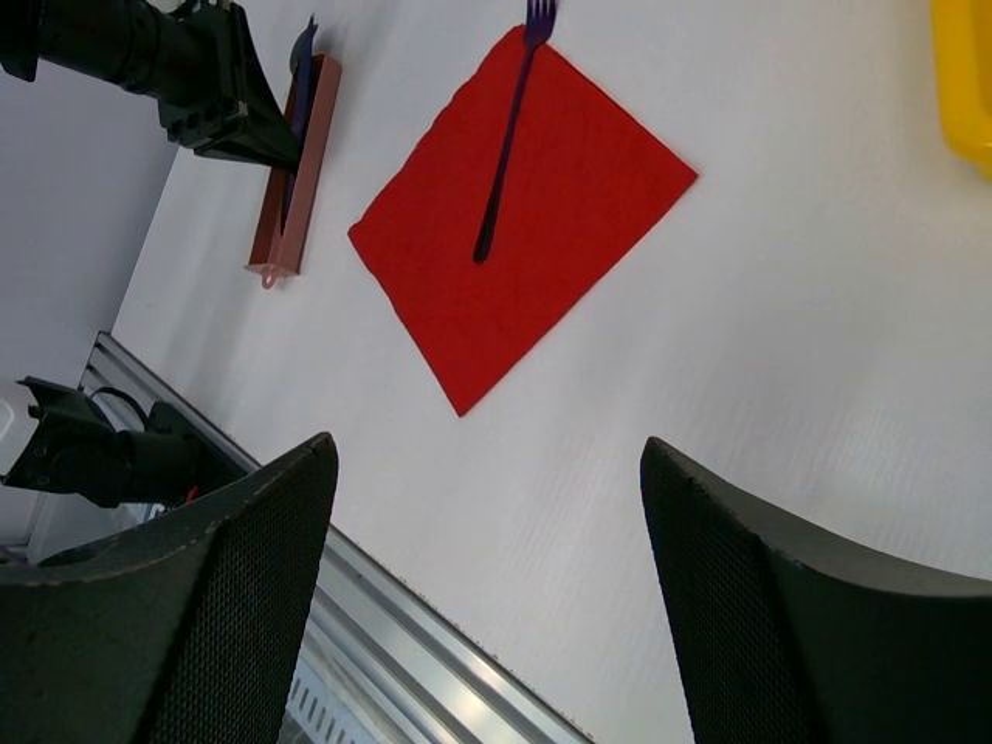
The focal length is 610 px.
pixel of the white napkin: not in the image
brownish-red holder (x, y): (292, 171)
the fork camera range: 41 cm
